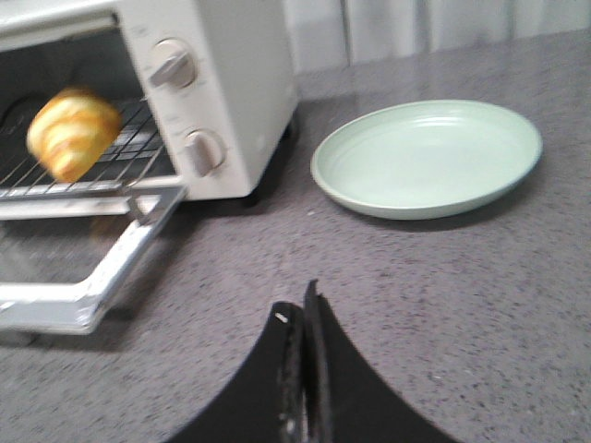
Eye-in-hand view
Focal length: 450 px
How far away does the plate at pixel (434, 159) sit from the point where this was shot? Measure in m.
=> 0.436
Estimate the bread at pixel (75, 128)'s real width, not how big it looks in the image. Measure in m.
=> 0.084
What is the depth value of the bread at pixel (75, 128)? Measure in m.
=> 0.405
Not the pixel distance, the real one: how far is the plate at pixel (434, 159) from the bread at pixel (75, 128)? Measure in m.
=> 0.330
